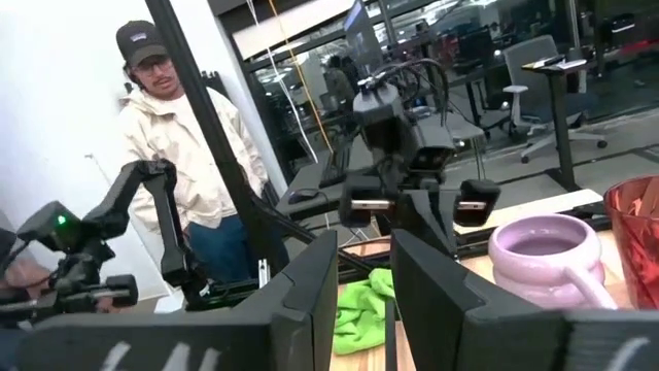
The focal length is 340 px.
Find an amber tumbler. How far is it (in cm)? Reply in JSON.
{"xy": [632, 196], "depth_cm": 30.9}
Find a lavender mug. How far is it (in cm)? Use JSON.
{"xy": [546, 247], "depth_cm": 31.9}
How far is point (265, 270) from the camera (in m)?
0.797
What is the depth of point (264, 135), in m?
3.883
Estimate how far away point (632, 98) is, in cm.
318.5
